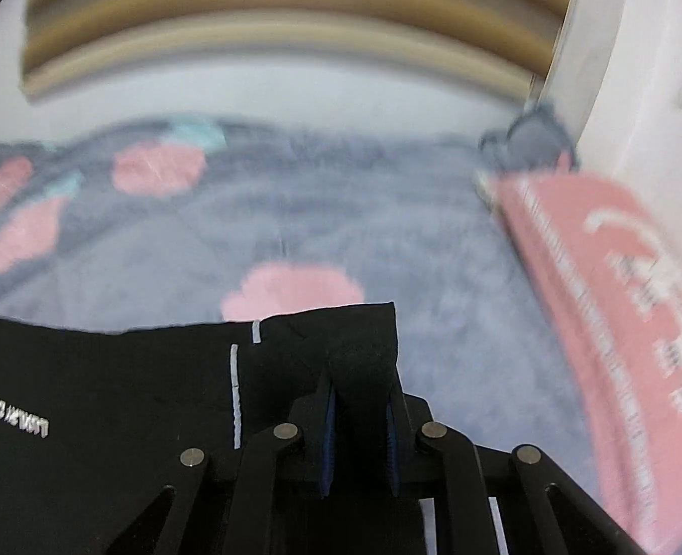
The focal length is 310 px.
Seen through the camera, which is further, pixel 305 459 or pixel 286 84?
pixel 286 84

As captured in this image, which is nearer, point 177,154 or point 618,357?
point 618,357

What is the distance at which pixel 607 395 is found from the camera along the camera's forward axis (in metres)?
0.234

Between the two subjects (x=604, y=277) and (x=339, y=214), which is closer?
(x=604, y=277)

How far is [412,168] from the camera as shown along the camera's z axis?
562 mm

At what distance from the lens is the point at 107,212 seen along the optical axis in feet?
1.294

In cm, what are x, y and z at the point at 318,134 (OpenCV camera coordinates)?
(-5.2, -30.3, 60.6)

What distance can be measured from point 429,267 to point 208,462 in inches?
14.53

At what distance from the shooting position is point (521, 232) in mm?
432

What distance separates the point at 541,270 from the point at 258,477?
45.3cm

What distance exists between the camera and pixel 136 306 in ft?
0.954

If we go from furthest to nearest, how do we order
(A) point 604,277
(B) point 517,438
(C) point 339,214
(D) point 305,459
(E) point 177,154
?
(E) point 177,154 → (C) point 339,214 → (A) point 604,277 → (B) point 517,438 → (D) point 305,459

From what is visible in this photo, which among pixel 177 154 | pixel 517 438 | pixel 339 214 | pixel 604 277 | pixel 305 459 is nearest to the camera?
pixel 305 459

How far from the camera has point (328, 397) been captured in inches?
3.73

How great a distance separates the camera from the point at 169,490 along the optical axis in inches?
2.02

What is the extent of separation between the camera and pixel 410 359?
0.295m

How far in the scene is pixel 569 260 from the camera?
34.8 cm

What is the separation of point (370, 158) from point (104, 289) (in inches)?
19.60

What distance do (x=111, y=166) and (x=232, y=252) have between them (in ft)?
1.336

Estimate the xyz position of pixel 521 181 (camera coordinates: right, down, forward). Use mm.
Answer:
(323, -179, 471)

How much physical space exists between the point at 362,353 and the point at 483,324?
285mm

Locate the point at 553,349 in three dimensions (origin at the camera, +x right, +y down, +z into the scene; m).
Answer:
(0.265, 0.088, 0.312)

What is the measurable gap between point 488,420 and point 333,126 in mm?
645
